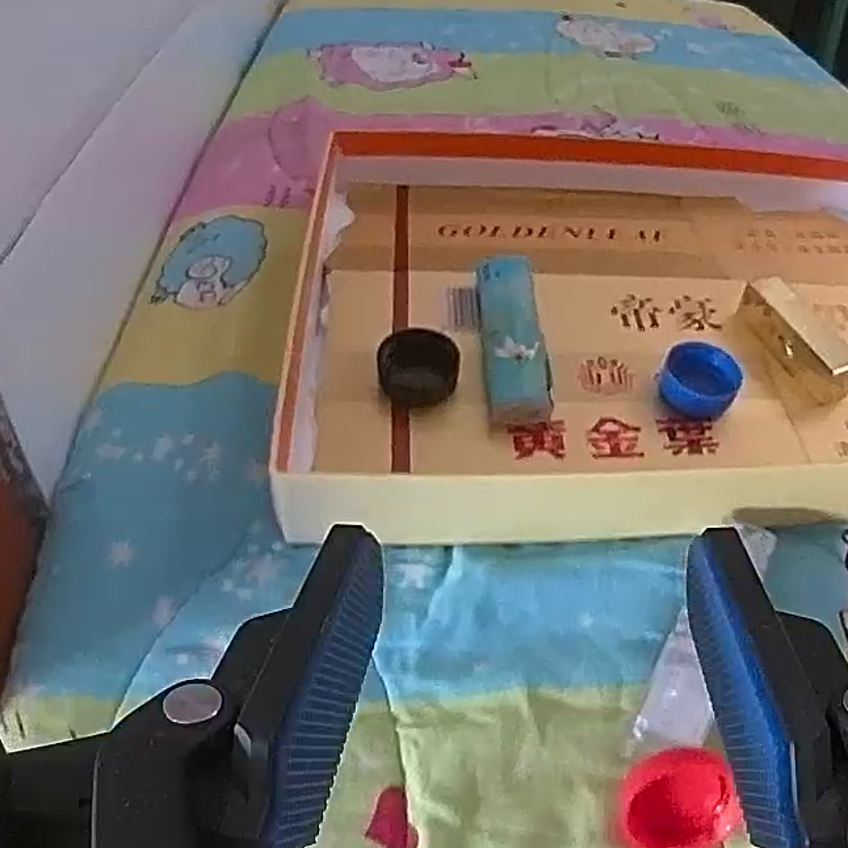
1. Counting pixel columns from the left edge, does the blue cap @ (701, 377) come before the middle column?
no
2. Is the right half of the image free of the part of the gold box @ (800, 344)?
no
